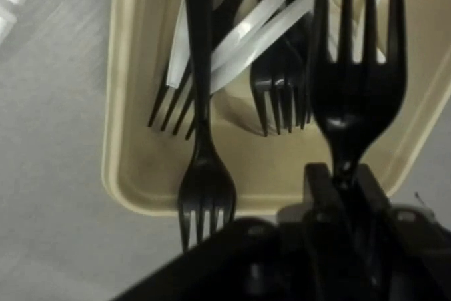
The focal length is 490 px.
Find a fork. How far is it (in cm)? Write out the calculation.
Location: (356, 89)
Endpoints: (309, 61), (406, 58)
Span in pixels = sqrt((406 - 309)^2 + (61 - 58)^2) = 97 px
True span ≈ 3.0 cm
Depth = focal length * true span / span in pixels = 490 * 3.0 / 97 = 15.2 cm
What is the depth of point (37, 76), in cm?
22.7
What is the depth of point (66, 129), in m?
0.25
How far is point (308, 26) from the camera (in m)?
0.21
